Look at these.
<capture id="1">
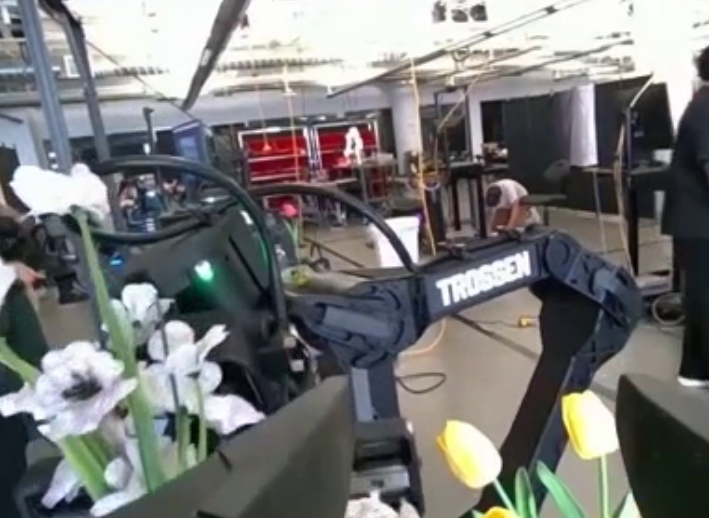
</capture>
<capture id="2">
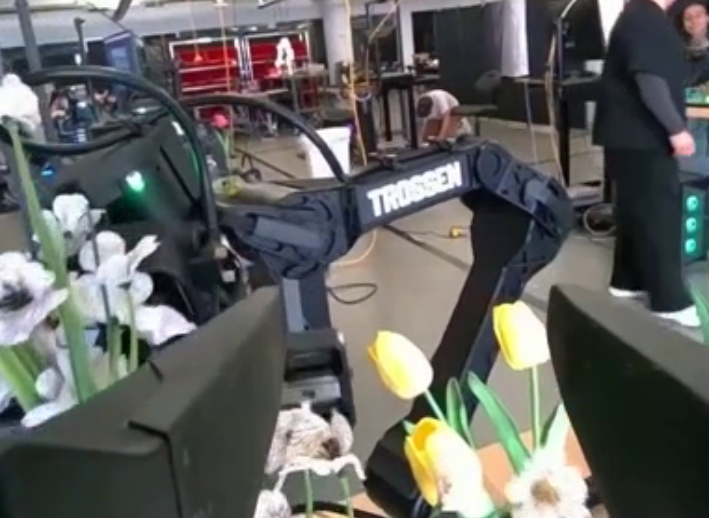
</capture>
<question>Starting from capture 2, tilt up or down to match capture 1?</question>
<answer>Up</answer>
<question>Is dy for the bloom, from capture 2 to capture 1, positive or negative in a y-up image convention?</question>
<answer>Negative</answer>
